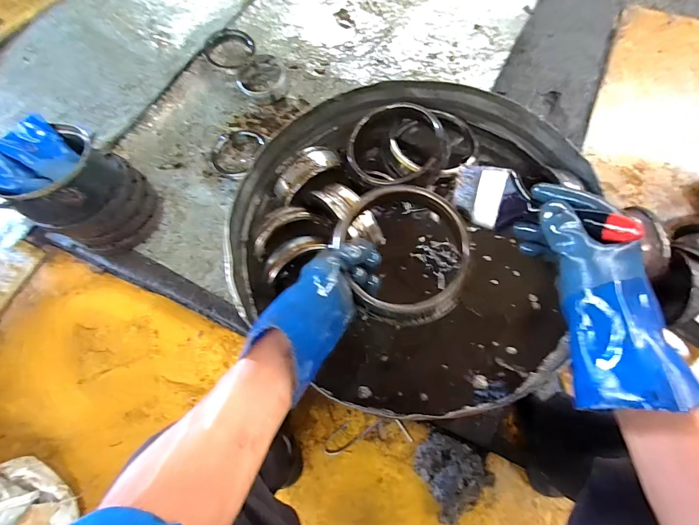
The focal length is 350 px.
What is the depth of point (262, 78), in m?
1.21
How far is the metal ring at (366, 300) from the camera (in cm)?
43.4
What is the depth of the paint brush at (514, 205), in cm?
38.1
